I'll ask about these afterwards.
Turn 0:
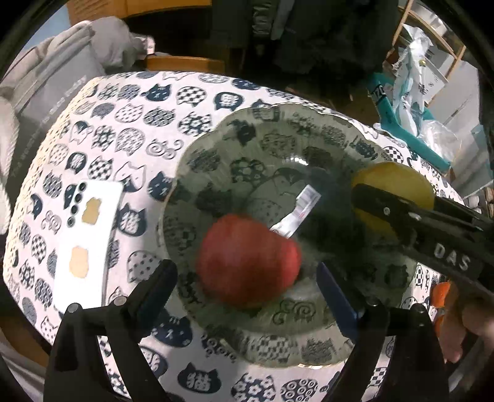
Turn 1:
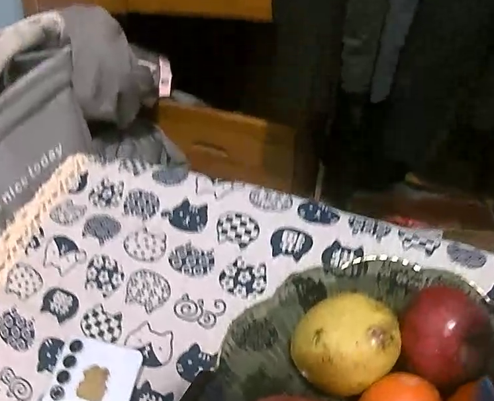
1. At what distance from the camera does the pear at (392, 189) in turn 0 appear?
0.103 m.
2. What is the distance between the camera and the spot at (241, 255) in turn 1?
0.363 m.
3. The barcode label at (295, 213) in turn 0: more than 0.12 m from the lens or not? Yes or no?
Yes.
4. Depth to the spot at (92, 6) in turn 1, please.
0.690 m.
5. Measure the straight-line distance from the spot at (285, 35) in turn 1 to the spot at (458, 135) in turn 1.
0.330 m.
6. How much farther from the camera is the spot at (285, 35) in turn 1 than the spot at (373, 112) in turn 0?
0.180 m.
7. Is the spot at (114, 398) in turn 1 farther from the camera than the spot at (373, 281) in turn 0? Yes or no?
Yes.
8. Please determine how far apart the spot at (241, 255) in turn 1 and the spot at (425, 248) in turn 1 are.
0.168 m.
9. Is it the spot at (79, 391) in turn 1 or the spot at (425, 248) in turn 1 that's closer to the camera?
The spot at (79, 391) in turn 1.
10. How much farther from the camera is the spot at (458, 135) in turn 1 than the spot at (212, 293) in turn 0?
0.494 m.
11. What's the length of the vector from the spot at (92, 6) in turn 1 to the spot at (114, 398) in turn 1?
0.701 m.
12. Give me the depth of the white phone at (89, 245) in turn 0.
0.143 m.
